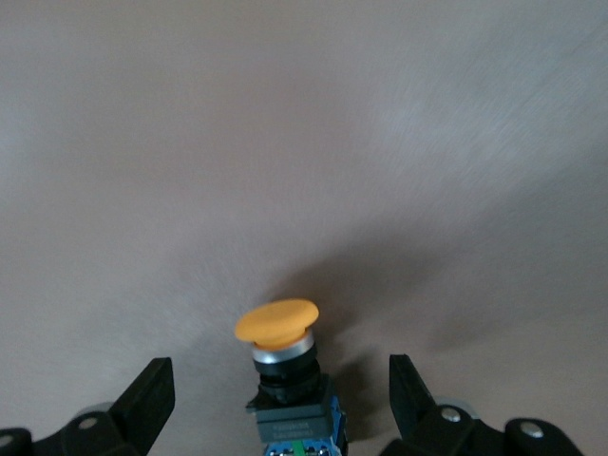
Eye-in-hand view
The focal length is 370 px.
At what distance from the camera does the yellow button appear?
0.164 m
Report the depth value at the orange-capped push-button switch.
0.162 m
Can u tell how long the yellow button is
0.038 m
